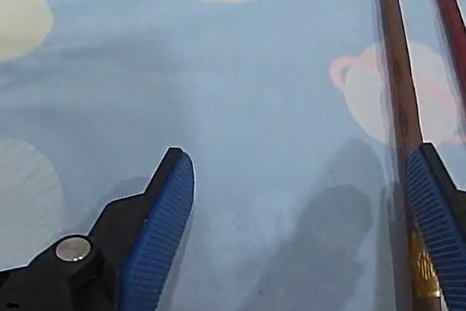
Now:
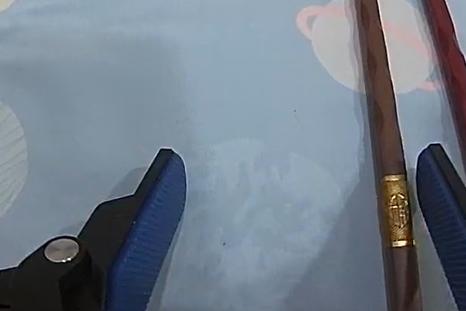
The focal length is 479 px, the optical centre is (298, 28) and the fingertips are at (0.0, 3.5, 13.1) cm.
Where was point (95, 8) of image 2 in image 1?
[128, 53]
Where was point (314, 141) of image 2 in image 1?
[348, 198]
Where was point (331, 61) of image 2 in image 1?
[363, 114]
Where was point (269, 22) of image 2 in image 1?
[303, 73]
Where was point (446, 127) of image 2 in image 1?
out of view
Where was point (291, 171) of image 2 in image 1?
[327, 227]
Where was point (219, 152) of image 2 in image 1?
[256, 205]
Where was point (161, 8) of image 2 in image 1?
[195, 56]
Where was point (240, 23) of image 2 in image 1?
[274, 74]
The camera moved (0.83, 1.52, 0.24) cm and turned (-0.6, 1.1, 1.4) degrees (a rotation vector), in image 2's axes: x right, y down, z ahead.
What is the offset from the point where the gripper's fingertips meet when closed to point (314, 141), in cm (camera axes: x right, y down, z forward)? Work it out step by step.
In image 1: (348, 198)
Lens distortion: too large to triangulate
Depth ≈ 13.2 cm
Right of the camera = (x - centre x) × depth / focal length = (314 - 298) × 13.2 / 479 = 0.4 cm
Down from the camera = (y - centre y) × depth / focal length = (141 - 28) × 13.2 / 479 = 3.1 cm
From the fingertips = (right, down, depth) - fingertips = (0.4, 3.1, 13.2) - (0.0, 3.5, 13.1) = (0.4, -0.4, 0.1) cm
Is that point where the fingertips would close? yes
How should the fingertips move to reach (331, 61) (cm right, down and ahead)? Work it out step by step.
In image 1: (363, 114)
Lens distortion: small
Without the rotation = (363, 114) rotated by (0.6, -1.1, -1.4) degrees = (356, 107)
Disparity in y = 107 - 61 = 46 px
Pixels from centre = 107 - 28 = 79 px
Depth = (focal length × move down - pixels from centre × move ahead) / disparity = (479 × 1.52 - 79 × 0.24) / 46 = (728.08 - 18.96) / 46 = 709.12 / 46 = 15.4 cm
Right of the camera = (x - centre x) × depth / focal length = (331 - 298) × 15.4 / 479 = 1.1 cm
Down from the camera = (y - centre y) × depth / focal length = (61 - 28) × 15.4 / 479 = 1.1 cm
From the fingertips = (right, down, depth) - fingertips = (1.1, 1.1, 15.4) - (0.0, 3.5, 13.1) = (1.1, -2.4, 2.3) cm
Is that point where the fingertips would close? no
